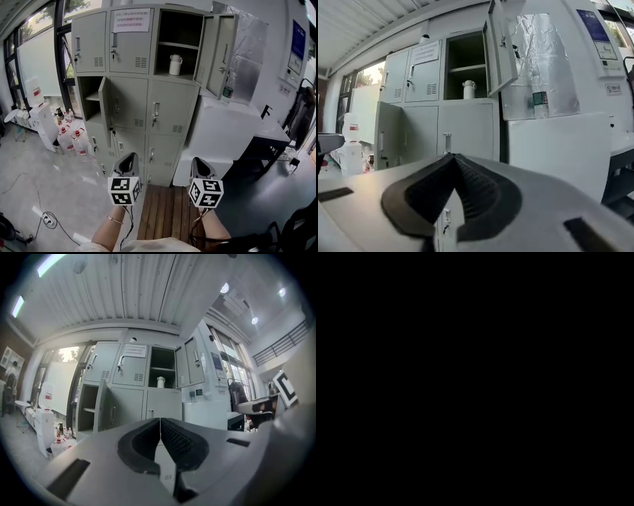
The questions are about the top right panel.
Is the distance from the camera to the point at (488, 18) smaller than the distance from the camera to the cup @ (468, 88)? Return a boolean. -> true
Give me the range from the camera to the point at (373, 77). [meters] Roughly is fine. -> 1.72 meters
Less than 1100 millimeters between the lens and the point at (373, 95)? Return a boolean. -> false
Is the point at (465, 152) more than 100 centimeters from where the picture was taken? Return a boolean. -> false
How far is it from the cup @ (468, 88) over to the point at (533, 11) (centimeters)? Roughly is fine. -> 127 centimeters
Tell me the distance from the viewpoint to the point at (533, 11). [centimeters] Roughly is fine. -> 84 centimeters
